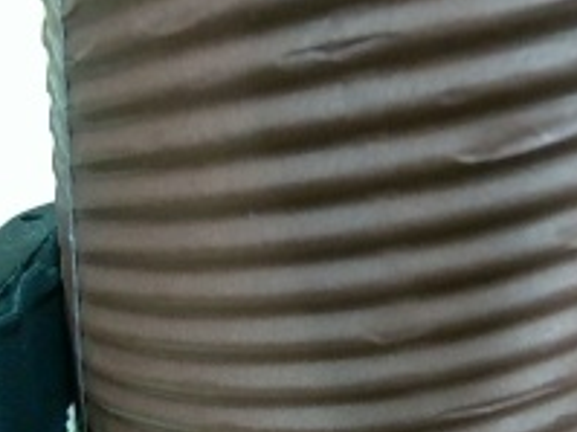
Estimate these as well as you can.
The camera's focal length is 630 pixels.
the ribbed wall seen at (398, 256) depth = 5.3 centimeters
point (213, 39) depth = 5.2 centimeters
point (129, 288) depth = 6.4 centimeters
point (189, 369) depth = 6.1 centimeters
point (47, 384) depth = 7.9 centimeters
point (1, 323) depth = 7.0 centimeters
